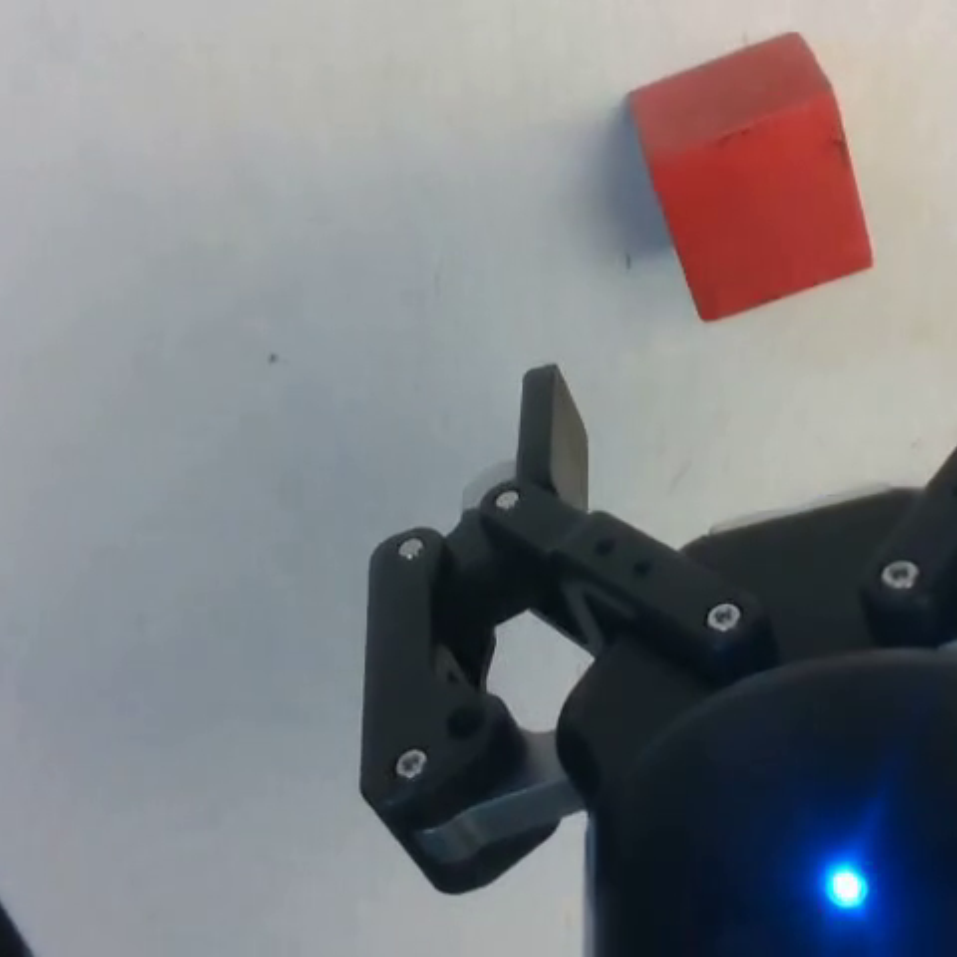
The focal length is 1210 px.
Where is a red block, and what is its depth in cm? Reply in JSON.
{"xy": [744, 140], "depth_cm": 28.8}
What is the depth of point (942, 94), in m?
0.35
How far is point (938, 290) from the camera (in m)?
0.38
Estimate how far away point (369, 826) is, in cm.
51.6
